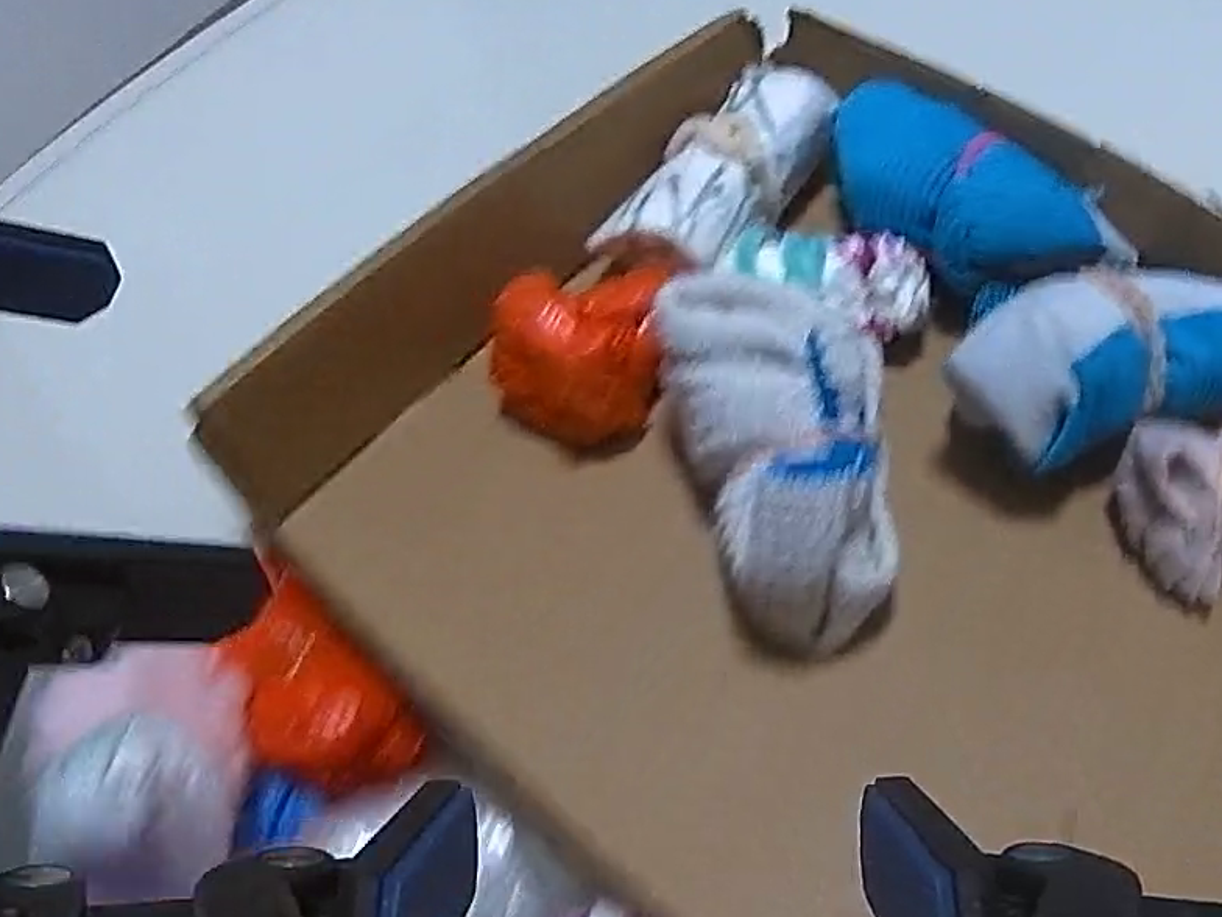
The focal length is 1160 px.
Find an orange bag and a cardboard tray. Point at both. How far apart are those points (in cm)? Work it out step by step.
Orange bag: at (577, 357), depth ≈ 27.8 cm
Cardboard tray: at (533, 590), depth ≈ 27.5 cm
Gap in the image plane ≈ 5.8 cm
Depth gap = 27.8 - 27.5 = 0.3 cm
Distance = √(gap in the image plane² + depth gap²) = √(5.8² + 0.3²) = 5.8 cm
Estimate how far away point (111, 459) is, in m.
0.320
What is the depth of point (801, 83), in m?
0.316
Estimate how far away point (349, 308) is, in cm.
27.2
